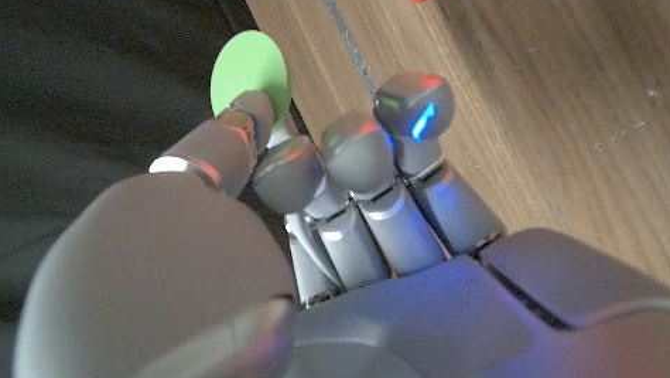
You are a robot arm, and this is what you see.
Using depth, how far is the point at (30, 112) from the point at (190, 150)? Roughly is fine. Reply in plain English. I get 64 centimetres.
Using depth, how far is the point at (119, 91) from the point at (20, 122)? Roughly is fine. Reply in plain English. I get 15 centimetres.
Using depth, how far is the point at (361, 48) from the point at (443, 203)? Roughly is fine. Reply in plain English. I get 32 centimetres.
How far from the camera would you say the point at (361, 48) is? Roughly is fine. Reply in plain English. It's 37 centimetres away.
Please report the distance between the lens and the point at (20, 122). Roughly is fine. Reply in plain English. 51 centimetres or so.
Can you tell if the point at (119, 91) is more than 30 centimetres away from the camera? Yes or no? Yes
